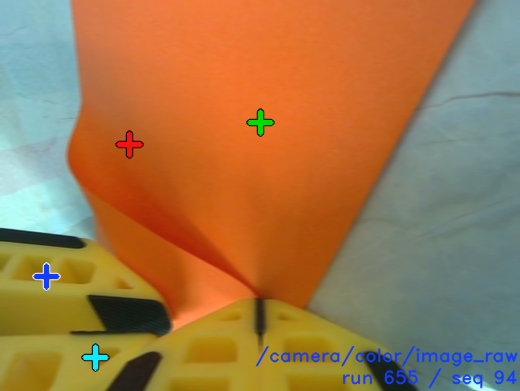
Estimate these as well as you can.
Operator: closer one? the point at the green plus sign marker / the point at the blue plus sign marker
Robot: The point at the green plus sign marker
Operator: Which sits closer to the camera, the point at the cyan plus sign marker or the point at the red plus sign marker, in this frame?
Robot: The point at the cyan plus sign marker
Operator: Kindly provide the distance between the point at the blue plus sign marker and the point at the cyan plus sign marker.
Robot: Approx. 3.3 centimetres
